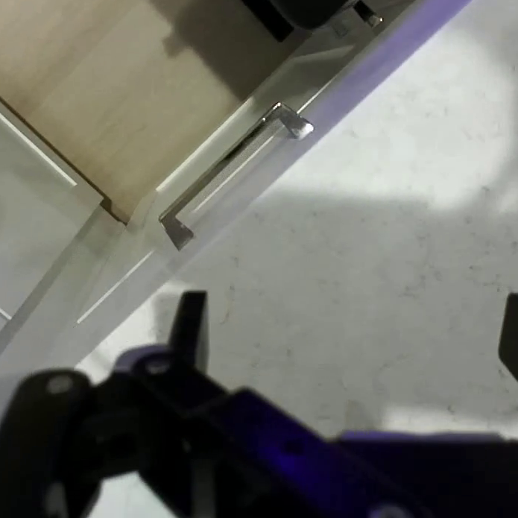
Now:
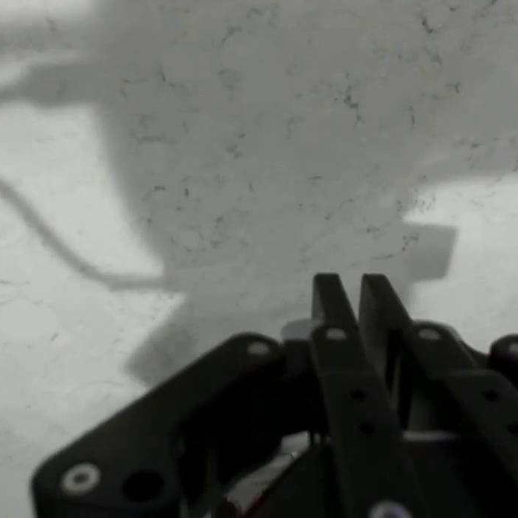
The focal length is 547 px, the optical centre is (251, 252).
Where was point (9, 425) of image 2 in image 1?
out of view
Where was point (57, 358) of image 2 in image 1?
out of view
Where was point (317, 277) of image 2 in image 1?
on the gripper
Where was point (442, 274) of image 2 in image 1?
out of view
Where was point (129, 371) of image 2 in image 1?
out of view
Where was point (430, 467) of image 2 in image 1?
on the gripper
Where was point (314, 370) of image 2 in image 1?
on the gripper
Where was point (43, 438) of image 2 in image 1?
out of view
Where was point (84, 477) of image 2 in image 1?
on the gripper
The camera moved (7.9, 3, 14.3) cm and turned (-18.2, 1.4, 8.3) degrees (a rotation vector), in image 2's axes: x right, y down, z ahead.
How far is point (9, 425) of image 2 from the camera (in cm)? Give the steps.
Match in image 1: out of view, so can't triangulate
Depth ≈ 28.4 cm
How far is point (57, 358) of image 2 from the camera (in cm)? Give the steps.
Match in image 1: out of view, so can't triangulate
Depth ≈ 26.5 cm
